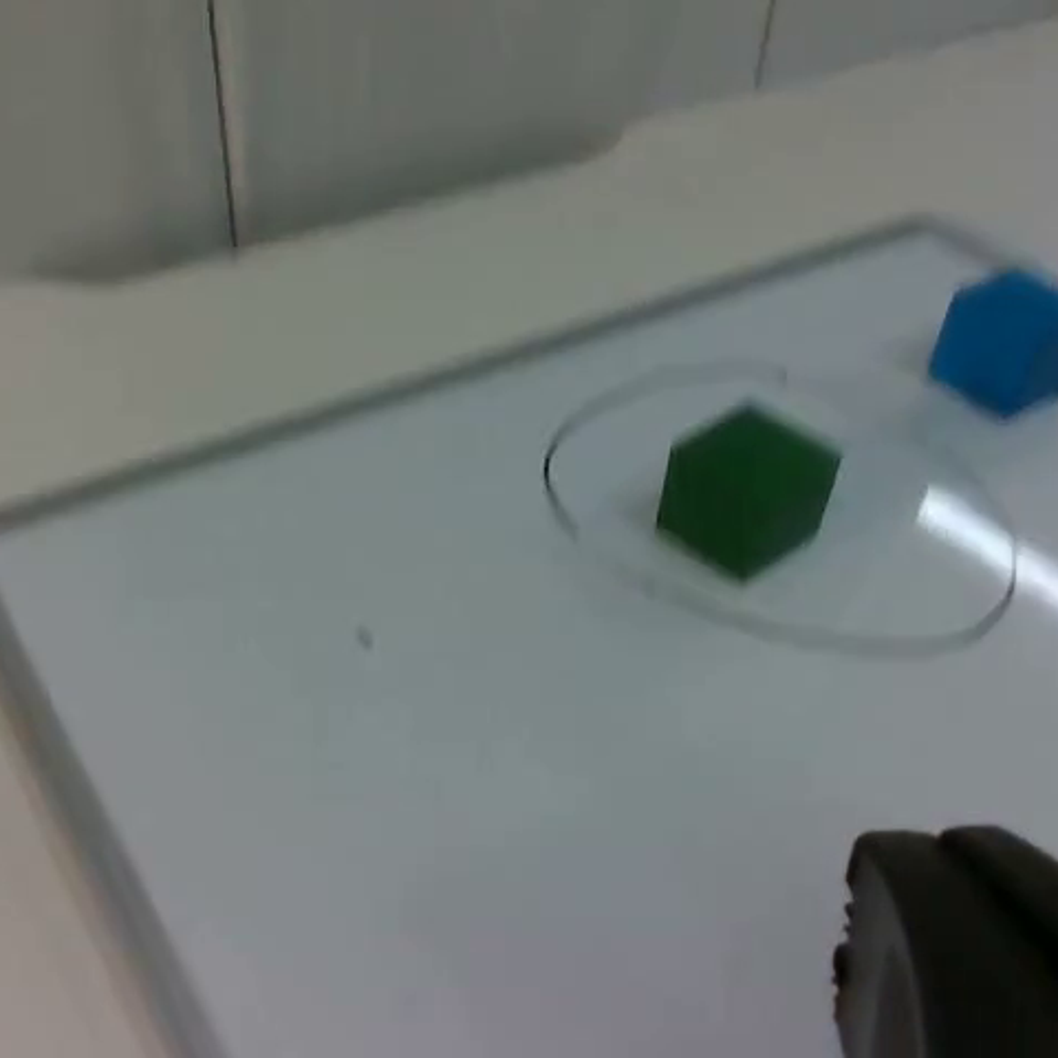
Does the green cube at (750, 492) have a width larger than 10 centimetres?
[a] Yes [b] No
-> b
which one closer to camera, the blue cube at (1010, 340) or the whiteboard at (422, 796)?
[a] the whiteboard [b] the blue cube
-> a
Now find how far the whiteboard at (422, 796) is from the blue cube at (1010, 340).
[a] 4.2 centimetres [b] 8.7 centimetres [c] 36.6 centimetres [d] 17.8 centimetres
-> c
